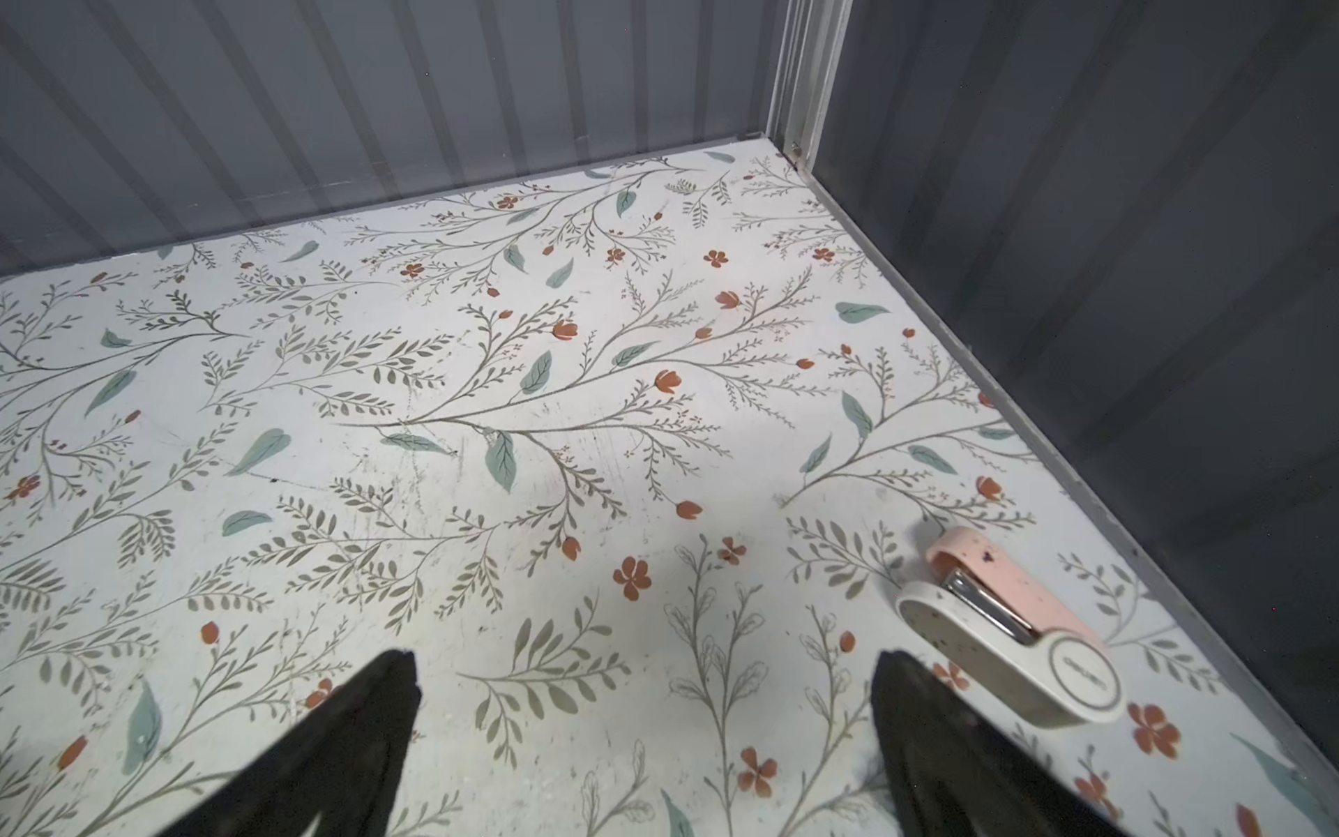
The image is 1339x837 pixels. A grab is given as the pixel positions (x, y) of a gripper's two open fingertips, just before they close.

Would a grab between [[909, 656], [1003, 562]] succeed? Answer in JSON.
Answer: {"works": true}

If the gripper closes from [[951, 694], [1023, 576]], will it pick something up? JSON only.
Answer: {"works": true}

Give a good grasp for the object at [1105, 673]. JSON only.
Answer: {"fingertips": [[886, 549], [1112, 746]]}

